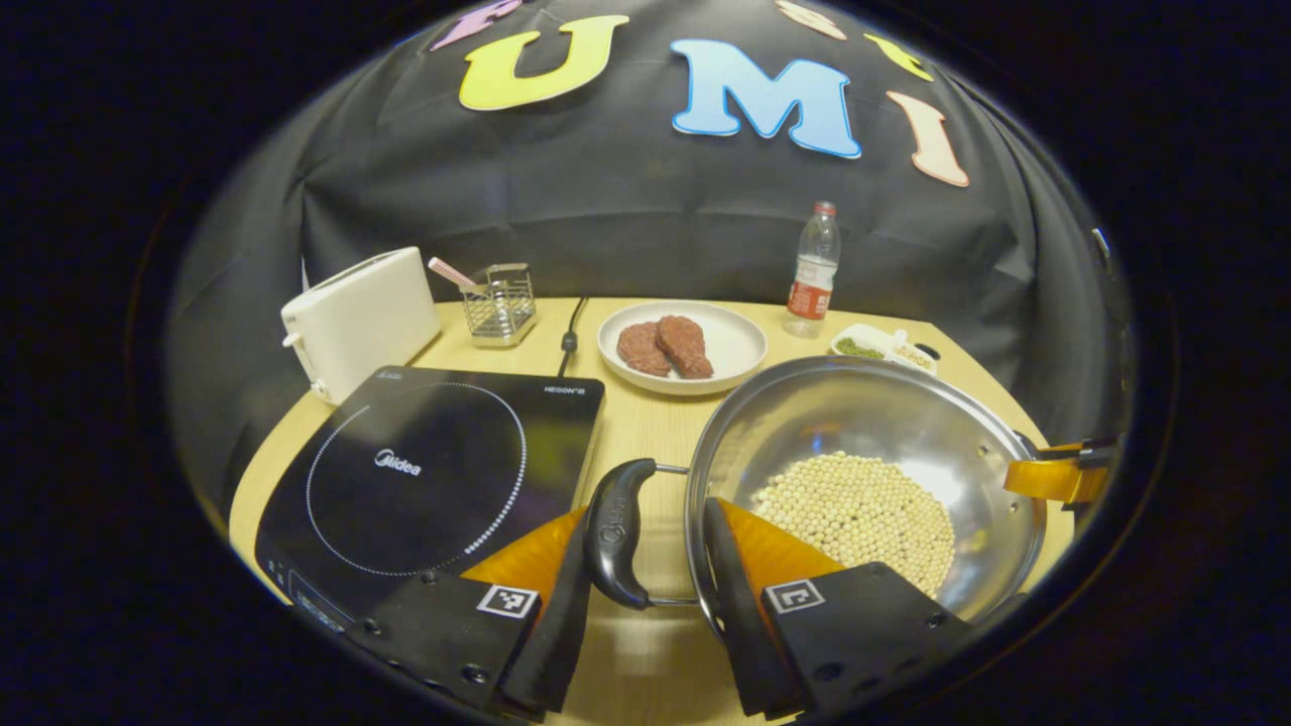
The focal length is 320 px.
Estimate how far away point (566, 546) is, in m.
0.106
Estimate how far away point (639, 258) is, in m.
0.518
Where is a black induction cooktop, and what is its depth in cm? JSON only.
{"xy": [441, 465], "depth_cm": 17.8}
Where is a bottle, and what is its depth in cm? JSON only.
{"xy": [818, 243], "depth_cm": 36.0}
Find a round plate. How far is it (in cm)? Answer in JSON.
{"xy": [732, 336], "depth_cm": 42.5}
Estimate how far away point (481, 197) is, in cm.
43.9
